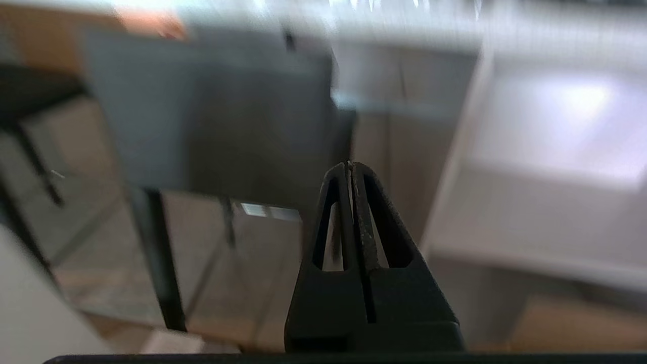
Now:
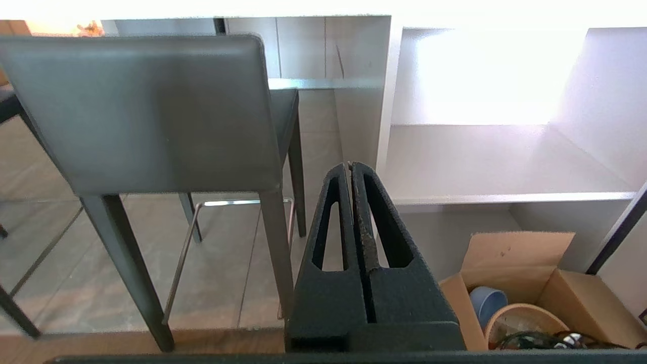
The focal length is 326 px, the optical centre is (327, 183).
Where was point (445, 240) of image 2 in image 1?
[490, 297]
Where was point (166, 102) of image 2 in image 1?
[225, 110]
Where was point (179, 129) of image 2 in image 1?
[233, 138]
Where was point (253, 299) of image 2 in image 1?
[274, 318]
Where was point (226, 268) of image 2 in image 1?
[252, 279]
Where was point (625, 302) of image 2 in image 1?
out of view
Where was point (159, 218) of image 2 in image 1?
[198, 215]
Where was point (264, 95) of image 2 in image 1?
[326, 117]
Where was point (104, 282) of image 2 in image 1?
[135, 269]
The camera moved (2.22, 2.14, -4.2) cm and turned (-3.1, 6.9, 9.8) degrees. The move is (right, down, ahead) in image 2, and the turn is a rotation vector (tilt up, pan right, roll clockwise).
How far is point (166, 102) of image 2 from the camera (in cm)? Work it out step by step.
Same point in image 1: (225, 110)
Lens distortion: small
With the camera's turn undone = (225, 110) rotated by (3.1, -6.9, -9.8) degrees = (165, 110)
Disparity in y = 110 - 102 = 8 px, too small to triangulate
Depth by eye ≈ 48.0 cm
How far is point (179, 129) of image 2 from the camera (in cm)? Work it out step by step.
Same point in image 1: (233, 138)
Lens distortion: small
With the camera's turn undone = (233, 138) rotated by (3.1, -6.9, -9.8) degrees = (180, 139)
Disparity in y = 139 - 129 = 10 px
Pixels from centre = 139 - 183 = -44 px
Depth = (focal length × move down - pixels from centre × move ahead) / disparity = (326 × 2.14 - (-44) × (-4.2)) / 10 = (697.64 - 184.8) / 10 = 512.84 / 10 = 51.3 cm
